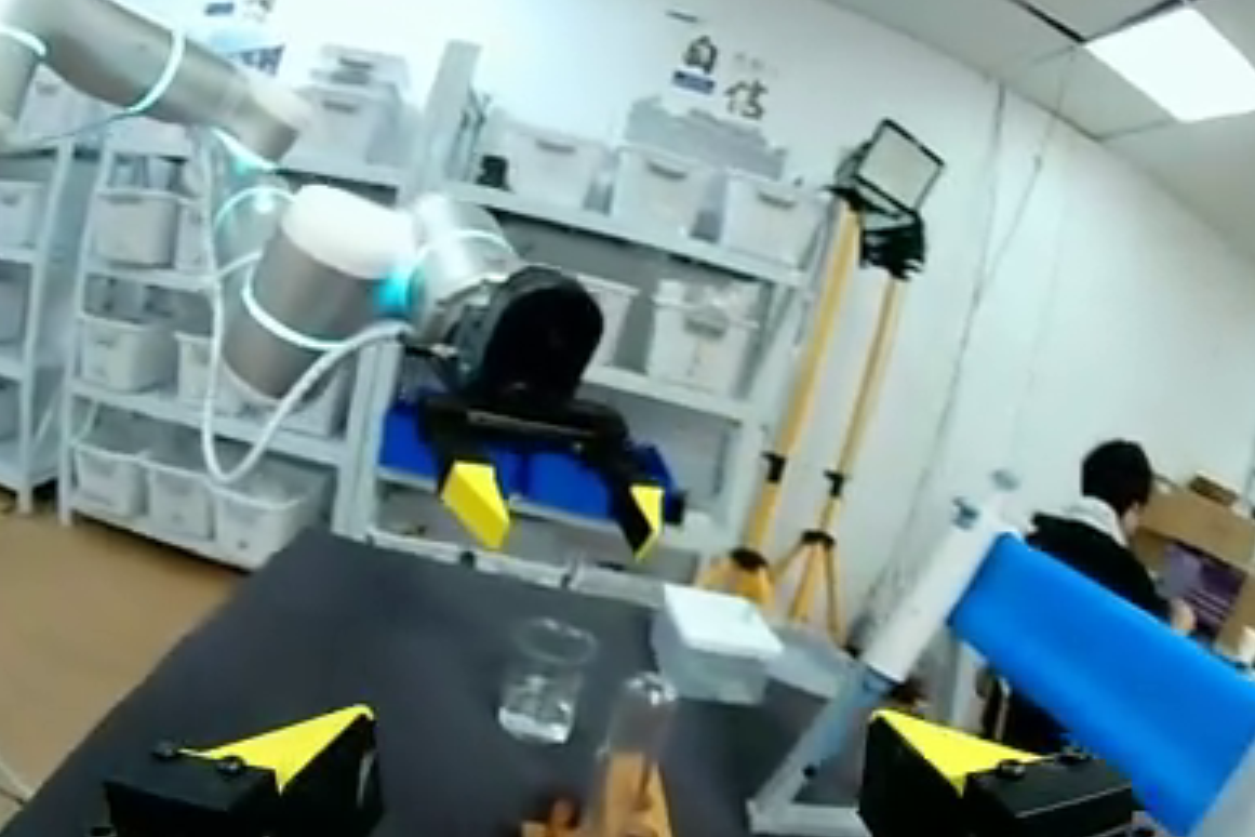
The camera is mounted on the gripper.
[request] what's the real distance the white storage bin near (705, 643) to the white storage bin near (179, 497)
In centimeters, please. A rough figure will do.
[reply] 196
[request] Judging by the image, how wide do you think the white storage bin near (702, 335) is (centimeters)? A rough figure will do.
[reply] 28
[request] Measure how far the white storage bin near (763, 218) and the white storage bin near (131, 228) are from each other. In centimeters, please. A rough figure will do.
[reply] 197
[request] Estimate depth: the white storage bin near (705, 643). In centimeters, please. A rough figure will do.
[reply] 63
